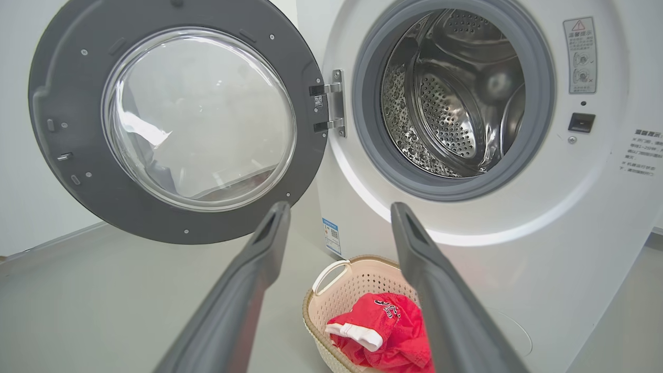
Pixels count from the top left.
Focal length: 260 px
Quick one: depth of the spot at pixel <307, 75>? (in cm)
51
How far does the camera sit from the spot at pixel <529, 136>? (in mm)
337
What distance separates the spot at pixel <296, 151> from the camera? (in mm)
531
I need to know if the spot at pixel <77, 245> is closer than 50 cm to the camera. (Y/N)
N
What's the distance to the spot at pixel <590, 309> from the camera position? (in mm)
328
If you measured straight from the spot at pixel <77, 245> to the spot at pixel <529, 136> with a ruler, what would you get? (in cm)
152
